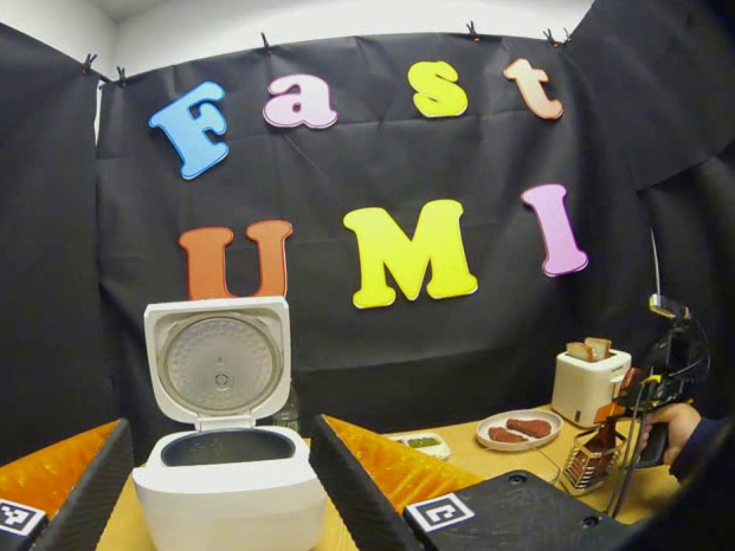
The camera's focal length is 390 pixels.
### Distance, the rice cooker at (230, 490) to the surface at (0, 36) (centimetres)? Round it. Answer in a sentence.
The Euclidean distance from the rice cooker at (230, 490) to the surface at (0, 36) measures 132 centimetres.

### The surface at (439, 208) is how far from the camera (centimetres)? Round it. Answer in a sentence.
Relative to the camera, the surface at (439, 208) sits at a depth of 103 centimetres.

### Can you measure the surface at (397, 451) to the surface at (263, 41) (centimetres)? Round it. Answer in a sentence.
The direct distance between the surface at (397, 451) and the surface at (263, 41) works out to 144 centimetres.

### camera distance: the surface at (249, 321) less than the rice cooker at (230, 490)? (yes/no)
No.

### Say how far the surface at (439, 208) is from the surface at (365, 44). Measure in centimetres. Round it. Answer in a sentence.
Between the surface at (439, 208) and the surface at (365, 44), the distance is 72 centimetres.

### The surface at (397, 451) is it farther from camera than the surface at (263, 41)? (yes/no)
No.

